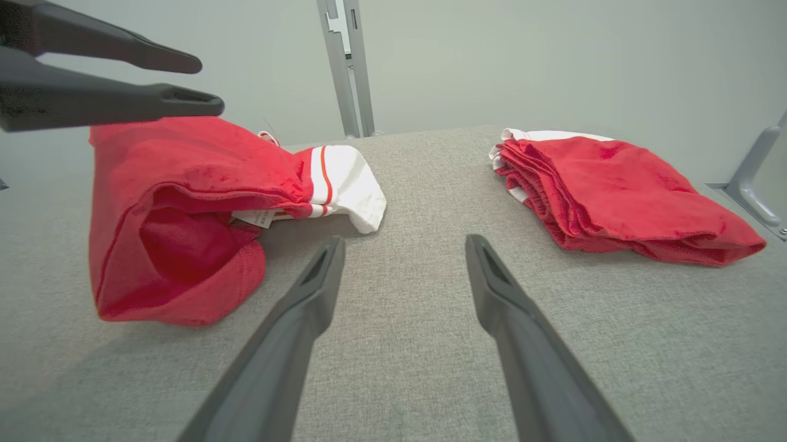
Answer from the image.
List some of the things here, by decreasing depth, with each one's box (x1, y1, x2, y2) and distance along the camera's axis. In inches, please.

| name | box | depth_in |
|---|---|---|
| red and white garment | [489, 128, 614, 203] | 12.9 |
| red and white garment | [232, 131, 386, 234] | 10.1 |
| red folded cloth | [496, 136, 765, 266] | 9.0 |
| red folded cloth | [89, 117, 317, 325] | 7.1 |

